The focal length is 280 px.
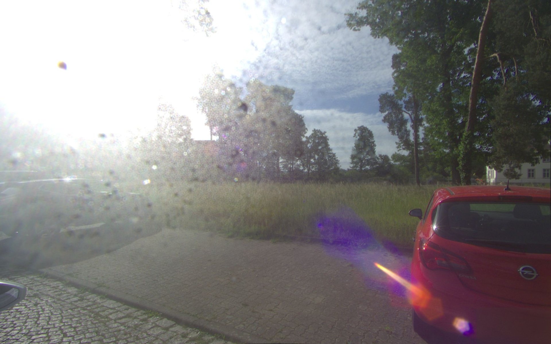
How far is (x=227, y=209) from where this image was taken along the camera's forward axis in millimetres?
10140

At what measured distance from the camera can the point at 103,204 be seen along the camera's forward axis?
8.62 meters

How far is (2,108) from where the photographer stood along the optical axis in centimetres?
3184

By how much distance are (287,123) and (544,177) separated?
225 feet

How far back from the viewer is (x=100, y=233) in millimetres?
8204

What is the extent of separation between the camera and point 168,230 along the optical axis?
8.73 m

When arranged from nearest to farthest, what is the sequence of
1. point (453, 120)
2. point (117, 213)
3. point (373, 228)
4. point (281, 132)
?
point (373, 228) → point (117, 213) → point (453, 120) → point (281, 132)

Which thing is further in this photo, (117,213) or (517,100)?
(517,100)

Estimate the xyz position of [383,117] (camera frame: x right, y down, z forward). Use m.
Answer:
(16.94, -9.09, 44.37)

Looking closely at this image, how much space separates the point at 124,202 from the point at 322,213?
20.8ft

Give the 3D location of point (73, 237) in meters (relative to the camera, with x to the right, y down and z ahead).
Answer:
(-5.49, 1.58, 7.66)

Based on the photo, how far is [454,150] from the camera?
25.1m

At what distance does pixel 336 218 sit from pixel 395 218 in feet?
4.99

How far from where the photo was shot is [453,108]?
914 inches

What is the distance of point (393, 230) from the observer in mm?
6665

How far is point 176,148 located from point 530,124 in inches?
2538

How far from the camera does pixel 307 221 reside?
25.6 feet

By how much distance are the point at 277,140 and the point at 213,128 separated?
12931 mm

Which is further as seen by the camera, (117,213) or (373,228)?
(117,213)

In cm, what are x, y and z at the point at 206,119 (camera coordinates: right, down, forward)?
(-1287, -1035, 5212)

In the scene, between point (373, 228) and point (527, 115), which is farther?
point (527, 115)

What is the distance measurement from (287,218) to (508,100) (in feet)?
54.2

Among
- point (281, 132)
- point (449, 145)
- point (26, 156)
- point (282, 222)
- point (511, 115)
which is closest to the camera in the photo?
point (282, 222)
